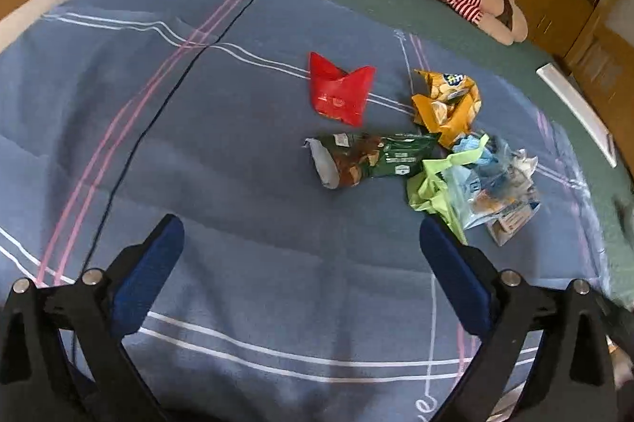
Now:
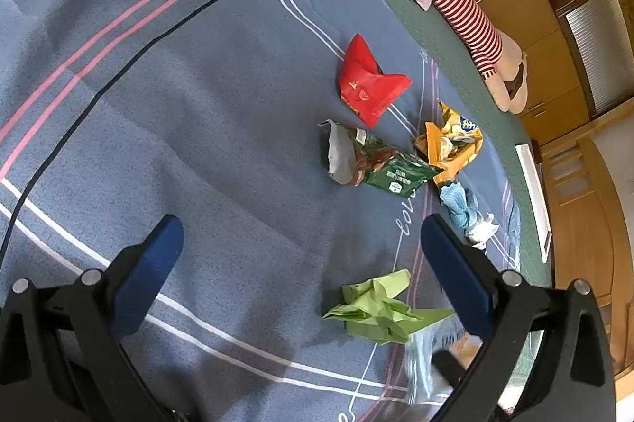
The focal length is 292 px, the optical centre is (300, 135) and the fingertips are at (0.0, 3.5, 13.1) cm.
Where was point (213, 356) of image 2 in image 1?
[259, 370]
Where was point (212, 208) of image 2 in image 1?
[228, 249]
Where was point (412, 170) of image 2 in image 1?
[411, 147]
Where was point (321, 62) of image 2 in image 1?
[290, 91]
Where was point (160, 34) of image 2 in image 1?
[144, 130]
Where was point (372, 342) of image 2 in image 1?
[428, 322]
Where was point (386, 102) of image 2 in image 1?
[361, 98]
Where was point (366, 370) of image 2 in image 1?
[432, 350]
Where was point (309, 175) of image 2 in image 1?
[308, 191]
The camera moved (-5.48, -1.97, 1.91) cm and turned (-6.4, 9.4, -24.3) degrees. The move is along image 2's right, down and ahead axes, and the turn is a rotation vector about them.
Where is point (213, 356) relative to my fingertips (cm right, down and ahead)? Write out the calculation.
In image 1: (259, 370)
Lens distortion: too large to triangulate
Depth by eye ≈ 12.7 cm
Right of the camera ≈ -5.0 cm
Down from the camera ≈ 12.7 cm
Offset = (right, down, depth) - fingertips = (-5.0, 12.7, 12.7) - (0.0, 3.5, 13.1) = (-5.0, 9.2, -0.4) cm
If I closed now, would that point be between the fingertips? no
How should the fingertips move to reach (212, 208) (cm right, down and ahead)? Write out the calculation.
In image 1: (228, 249)
Lens distortion: too large to triangulate
Depth by eye ≈ 16.9 cm
Right of the camera ≈ -5.3 cm
Down from the camera ≈ 4.5 cm
Offset = (right, down, depth) - fingertips = (-5.3, 4.5, 16.9) - (0.0, 3.5, 13.1) = (-5.3, 1.0, 3.8) cm
If I closed now, would that point be between the fingertips? no
